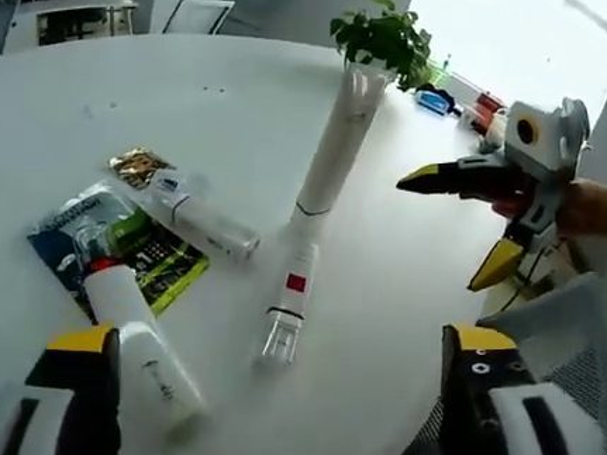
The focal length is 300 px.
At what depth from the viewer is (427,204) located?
18.81 inches

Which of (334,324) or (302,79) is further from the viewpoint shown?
(302,79)

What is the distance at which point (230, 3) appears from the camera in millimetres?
1058

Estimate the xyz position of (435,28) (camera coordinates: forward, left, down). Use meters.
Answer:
(1.831, -1.118, -1.547)

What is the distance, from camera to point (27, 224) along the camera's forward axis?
0.664ft

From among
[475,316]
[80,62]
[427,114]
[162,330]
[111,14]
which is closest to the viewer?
[162,330]

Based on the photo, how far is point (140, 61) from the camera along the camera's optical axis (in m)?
0.56

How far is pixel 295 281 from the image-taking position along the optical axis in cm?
24.5

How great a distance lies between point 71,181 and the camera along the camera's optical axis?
0.26 meters

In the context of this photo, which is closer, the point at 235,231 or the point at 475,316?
the point at 235,231

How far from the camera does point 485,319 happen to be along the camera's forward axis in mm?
314

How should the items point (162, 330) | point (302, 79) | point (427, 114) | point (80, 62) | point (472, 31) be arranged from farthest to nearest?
point (472, 31) > point (427, 114) > point (302, 79) > point (80, 62) > point (162, 330)

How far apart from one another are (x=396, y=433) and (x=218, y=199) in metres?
0.30

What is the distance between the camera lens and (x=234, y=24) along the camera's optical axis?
2.92 meters

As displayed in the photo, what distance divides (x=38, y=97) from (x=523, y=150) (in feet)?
2.37

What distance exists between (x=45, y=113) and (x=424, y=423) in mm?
648

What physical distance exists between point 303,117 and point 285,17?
2.76 m

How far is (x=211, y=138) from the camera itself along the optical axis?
0.41m

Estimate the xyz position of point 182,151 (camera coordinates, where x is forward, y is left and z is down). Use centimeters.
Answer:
(36.6, 16.2, -10.0)

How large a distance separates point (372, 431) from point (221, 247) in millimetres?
208

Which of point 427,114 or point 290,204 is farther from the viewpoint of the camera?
point 427,114

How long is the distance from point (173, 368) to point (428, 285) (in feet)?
0.96

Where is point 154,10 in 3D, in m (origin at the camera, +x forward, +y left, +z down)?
(1.832, 1.277, -1.867)
